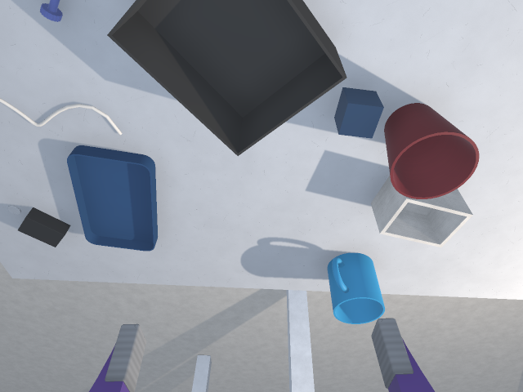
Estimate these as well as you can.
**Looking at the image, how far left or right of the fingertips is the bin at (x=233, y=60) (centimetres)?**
2.3 cm to the left

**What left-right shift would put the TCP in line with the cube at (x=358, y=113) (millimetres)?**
114 mm to the right

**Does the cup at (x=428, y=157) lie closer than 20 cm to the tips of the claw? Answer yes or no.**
No

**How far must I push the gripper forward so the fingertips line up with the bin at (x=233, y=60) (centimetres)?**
33.2 cm

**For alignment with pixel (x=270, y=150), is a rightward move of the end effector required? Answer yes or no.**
Yes

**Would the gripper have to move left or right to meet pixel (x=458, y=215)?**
Right

